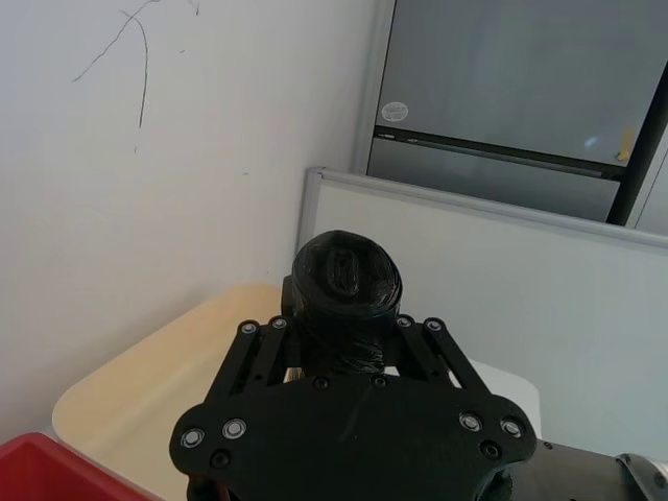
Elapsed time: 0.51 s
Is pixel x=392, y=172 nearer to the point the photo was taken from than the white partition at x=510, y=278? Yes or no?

no

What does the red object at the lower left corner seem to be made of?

Probably plastic

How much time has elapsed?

The elapsed time is 0.51 s.

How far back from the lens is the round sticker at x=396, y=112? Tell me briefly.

104.5 cm from the camera.

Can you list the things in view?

There is a black gripper holding or resting against a dark rounded item, a cream-coloured surface, part of a red object, a white panel with a grey frame, a white wall and grey panels behind.

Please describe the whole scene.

A black mechanical gripper with visible bolts reaches towards a pale cream surface, with a shiny black rounded item between its arms. A white wall with a few thin dark marks is on the left, and a white panel with a grey frame stands on the right. Part of something red shows in the lower left corner, and grey panels are visible at the top right.

